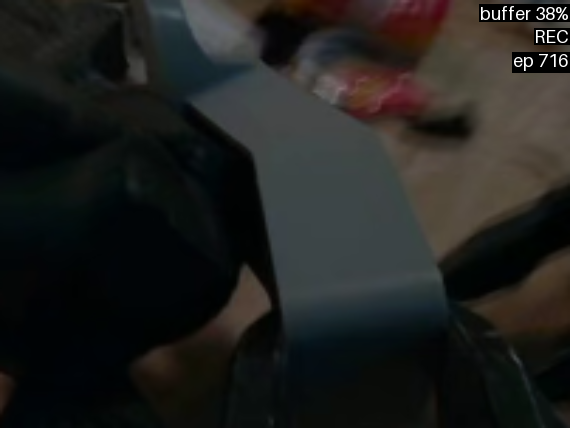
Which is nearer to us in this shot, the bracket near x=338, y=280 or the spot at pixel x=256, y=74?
The bracket near x=338, y=280.
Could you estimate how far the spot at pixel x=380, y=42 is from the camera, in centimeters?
Approximately 36.2cm.
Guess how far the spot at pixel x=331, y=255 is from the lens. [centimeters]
Approximately 9.7cm.
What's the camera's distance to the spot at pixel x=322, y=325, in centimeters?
Approximately 9.0cm.
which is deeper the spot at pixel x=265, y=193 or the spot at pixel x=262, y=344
The spot at pixel x=265, y=193.
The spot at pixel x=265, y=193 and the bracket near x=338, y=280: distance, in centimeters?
Approximately 2.5cm.
